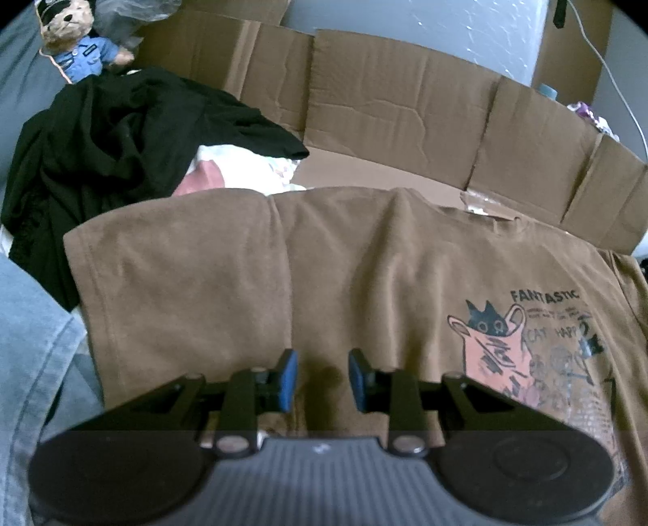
depth at point [175, 52] (m) ... 0.376
the brown T-shirt located at [324, 275] depth (from camera) (m) ... 0.238
measured depth of the black garment located at [122, 146] (m) ... 0.175
point [331, 320] depth value (m) ... 0.211
measured depth of point [411, 332] (m) ... 0.205
